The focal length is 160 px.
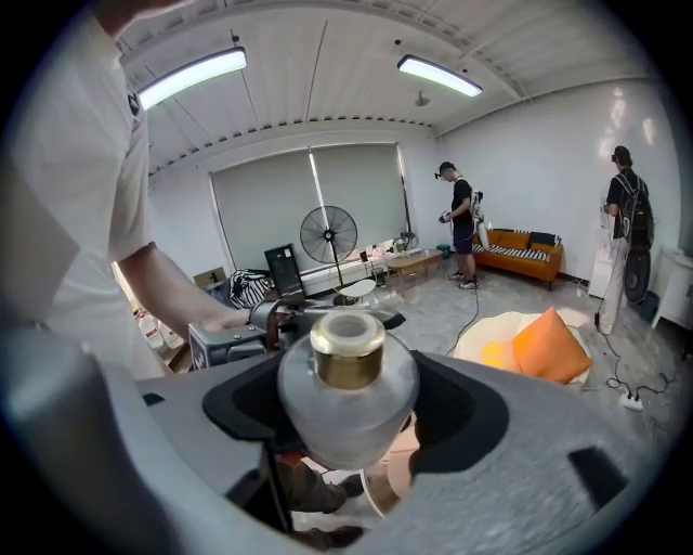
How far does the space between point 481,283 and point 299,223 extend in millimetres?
3215

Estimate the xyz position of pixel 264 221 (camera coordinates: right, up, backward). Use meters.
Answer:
(-1.481, 0.920, -2.641)

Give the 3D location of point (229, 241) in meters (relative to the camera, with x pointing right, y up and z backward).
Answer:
(-2.139, 0.583, -2.525)

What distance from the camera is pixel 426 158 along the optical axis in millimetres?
2964

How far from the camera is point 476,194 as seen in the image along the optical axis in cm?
169.7

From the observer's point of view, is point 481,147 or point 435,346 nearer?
point 435,346

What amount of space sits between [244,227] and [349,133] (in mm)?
2569

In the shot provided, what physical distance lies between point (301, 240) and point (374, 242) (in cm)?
166.6

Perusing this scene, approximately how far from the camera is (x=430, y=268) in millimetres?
3221

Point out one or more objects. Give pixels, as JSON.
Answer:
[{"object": "gold collar", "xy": [347, 374]}]

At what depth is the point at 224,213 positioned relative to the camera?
2391 mm

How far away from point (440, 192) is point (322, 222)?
2867 mm

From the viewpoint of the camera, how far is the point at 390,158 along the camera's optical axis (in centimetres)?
299.8

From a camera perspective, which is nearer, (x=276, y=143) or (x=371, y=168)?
(x=276, y=143)

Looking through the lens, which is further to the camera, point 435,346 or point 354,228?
point 354,228

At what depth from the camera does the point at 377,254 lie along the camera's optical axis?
11.000 ft

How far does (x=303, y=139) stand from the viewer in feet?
7.690

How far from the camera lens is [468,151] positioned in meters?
2.402
